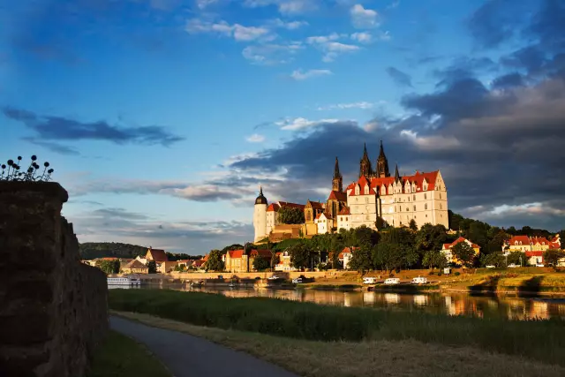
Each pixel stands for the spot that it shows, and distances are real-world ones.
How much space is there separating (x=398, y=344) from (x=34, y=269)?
1126cm

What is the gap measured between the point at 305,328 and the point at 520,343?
9045 mm

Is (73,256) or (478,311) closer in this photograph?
(73,256)

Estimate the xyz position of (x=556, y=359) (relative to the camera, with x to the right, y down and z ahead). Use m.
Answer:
(6.81, 4.26, 13.44)

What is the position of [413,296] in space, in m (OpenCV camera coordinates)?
(16.97, 13.94, 70.00)

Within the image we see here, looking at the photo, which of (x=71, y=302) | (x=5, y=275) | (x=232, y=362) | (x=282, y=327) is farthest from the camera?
(x=282, y=327)

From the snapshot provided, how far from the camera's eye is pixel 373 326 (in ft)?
65.8

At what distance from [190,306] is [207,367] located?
54.1 feet

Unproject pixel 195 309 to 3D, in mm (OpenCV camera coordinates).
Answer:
(-4676, 6504, 29078)

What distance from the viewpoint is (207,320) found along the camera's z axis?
27469 millimetres

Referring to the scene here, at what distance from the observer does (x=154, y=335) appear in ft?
68.8

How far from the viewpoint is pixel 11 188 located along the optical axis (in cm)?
701

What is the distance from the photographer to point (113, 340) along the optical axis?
686 inches

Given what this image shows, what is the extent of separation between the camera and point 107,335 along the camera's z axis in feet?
58.5

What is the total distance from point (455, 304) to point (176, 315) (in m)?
32.9

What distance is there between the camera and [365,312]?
22766 millimetres

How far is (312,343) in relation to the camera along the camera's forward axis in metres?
16.9

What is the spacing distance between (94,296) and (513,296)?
61.5 metres

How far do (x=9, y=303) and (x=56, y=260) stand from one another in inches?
29.9

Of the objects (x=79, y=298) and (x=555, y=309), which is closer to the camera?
(x=79, y=298)

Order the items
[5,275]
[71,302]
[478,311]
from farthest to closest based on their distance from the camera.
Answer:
[478,311], [71,302], [5,275]

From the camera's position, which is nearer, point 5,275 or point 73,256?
point 5,275

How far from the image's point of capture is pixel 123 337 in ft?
61.1
